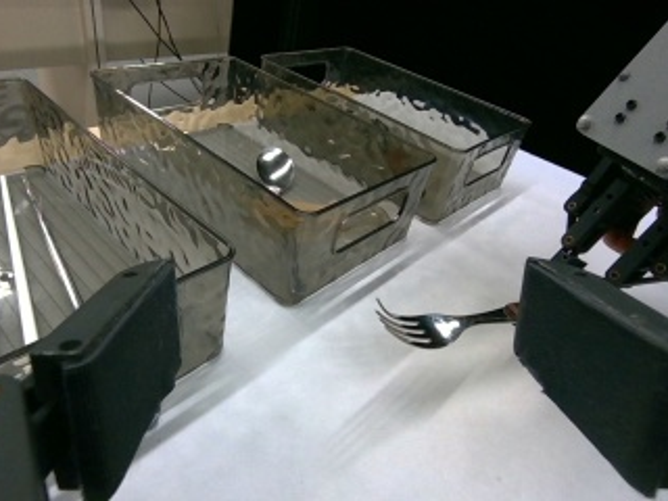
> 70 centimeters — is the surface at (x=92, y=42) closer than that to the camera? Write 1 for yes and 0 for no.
0
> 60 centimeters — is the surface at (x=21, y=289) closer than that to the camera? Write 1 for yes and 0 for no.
1
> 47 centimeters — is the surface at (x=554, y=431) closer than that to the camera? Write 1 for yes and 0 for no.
1
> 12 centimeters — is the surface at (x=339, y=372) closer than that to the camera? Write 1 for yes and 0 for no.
0
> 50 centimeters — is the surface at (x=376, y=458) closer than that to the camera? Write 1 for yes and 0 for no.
1
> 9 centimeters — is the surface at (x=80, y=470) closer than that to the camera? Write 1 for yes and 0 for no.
1
